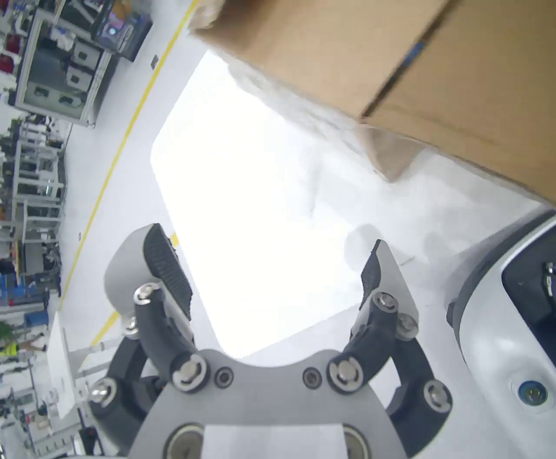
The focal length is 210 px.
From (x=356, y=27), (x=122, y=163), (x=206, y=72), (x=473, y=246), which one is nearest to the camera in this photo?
(x=356, y=27)

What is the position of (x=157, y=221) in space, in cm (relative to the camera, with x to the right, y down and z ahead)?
(-92.6, -8.2, 169.5)

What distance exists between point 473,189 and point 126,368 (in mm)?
308

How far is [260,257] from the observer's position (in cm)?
35.5

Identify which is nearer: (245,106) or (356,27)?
(356,27)

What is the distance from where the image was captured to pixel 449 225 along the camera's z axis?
21.4cm

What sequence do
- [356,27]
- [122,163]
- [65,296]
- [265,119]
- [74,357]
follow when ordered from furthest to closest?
[65,296]
[122,163]
[74,357]
[265,119]
[356,27]

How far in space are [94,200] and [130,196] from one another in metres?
1.106

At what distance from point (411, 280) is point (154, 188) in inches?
76.35

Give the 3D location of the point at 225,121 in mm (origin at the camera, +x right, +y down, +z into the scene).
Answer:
(-90, -220, 410)

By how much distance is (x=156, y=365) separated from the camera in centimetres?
6.6

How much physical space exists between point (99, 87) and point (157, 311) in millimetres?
3685

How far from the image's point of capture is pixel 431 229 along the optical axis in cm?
22.3

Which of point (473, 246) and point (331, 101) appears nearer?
point (331, 101)

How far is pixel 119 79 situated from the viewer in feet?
7.510

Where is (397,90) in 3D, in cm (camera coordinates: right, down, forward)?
(6.6, -7.3, 10.2)

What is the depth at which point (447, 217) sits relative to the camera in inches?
8.47

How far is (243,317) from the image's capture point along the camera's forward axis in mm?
374

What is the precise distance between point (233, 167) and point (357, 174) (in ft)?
0.749

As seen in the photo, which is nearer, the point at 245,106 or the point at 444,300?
the point at 444,300

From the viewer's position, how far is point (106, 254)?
2346 millimetres

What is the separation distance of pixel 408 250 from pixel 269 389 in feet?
0.797

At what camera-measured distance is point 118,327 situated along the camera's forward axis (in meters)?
2.123
